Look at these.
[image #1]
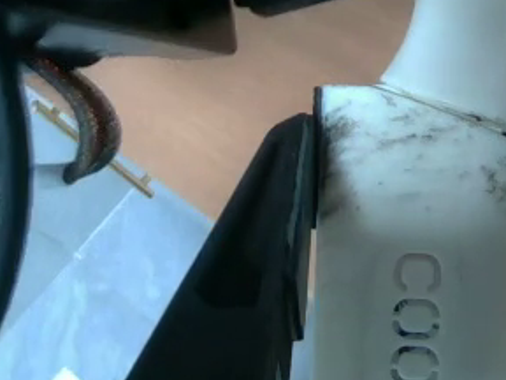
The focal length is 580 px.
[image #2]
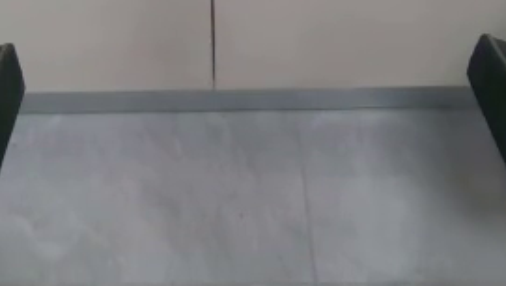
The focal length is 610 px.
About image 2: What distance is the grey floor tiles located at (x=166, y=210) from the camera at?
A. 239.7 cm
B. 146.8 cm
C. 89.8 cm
C
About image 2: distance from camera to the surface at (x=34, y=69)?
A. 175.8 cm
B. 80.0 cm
B
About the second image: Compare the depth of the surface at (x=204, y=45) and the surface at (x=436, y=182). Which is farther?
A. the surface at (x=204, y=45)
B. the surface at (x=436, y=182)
B
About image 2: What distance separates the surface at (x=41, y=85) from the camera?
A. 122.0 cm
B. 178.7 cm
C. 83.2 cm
C
